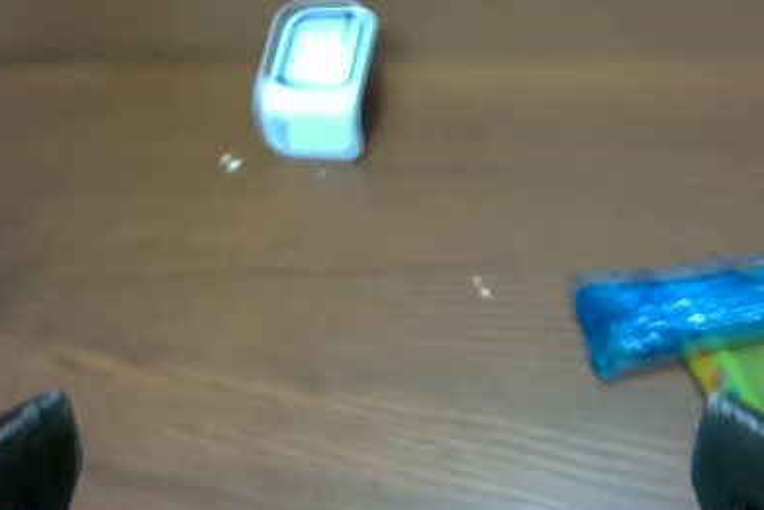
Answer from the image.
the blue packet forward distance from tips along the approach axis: 248 mm
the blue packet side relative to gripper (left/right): right
